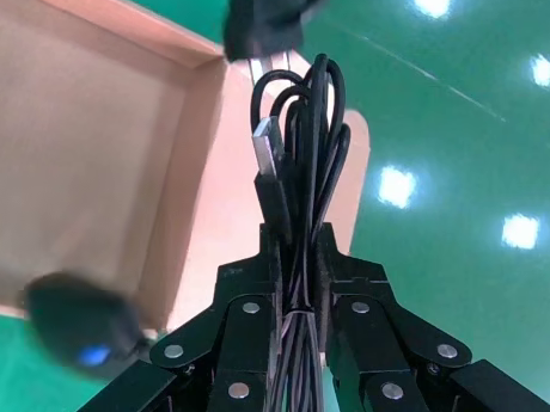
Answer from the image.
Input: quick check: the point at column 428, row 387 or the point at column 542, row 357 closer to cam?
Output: the point at column 428, row 387
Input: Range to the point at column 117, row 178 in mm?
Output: 430 mm
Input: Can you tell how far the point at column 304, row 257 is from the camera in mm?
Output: 143 mm
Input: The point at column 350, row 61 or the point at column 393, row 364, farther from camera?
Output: the point at column 350, row 61
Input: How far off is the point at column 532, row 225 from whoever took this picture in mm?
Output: 782 mm
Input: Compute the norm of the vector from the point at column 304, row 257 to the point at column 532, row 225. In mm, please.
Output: 742 mm
